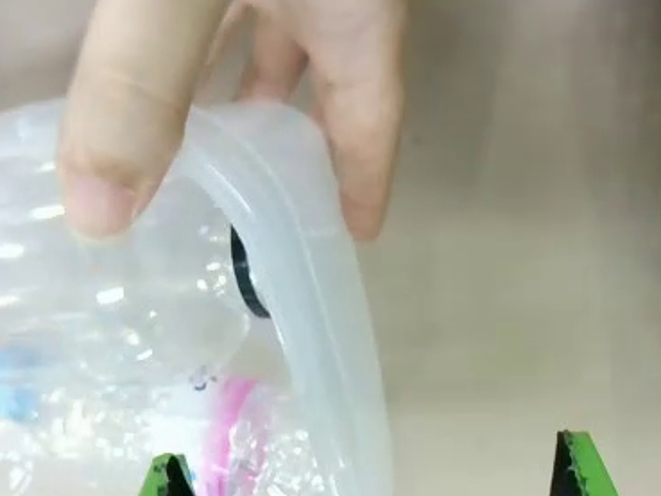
Could you estimate how far point [656, 316] is from the camera? A rough figure will do.
Roughly 30 centimetres.
Could you estimate how far point [595, 276] is from the camera? A rough figure will do.
Roughly 30 centimetres.
Could you estimate how far point [627, 360] is from the camera? A rough figure will do.
Roughly 31 centimetres.
Could you estimate how far point [464, 355] is from the camera? A rough figure will do.
Roughly 33 centimetres.
Could you estimate how far point [563, 307] is from the camera? A rough figure will do.
Roughly 31 centimetres.
Could you estimate how far point [570, 448] is from the camera? A rough figure will do.
Roughly 13 centimetres.
Not the pixel distance, the real one: how far is point [511, 59] from point [464, 355]? A rough figure will do.
Roughly 15 centimetres.
